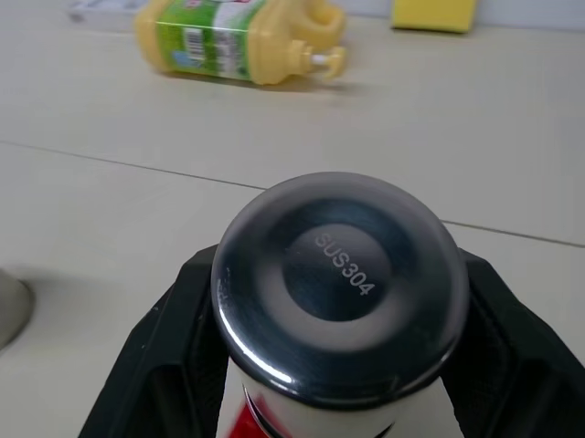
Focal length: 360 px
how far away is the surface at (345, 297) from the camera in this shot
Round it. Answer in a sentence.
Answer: Its depth is about 6 centimetres.
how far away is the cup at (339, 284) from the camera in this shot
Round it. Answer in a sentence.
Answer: Its depth is about 6 centimetres.
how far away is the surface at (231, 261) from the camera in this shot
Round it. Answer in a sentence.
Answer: Its depth is about 7 centimetres.
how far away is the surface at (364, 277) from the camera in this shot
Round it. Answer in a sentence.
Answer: Its depth is about 6 centimetres.
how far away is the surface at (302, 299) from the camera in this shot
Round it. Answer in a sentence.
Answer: Its depth is about 6 centimetres.
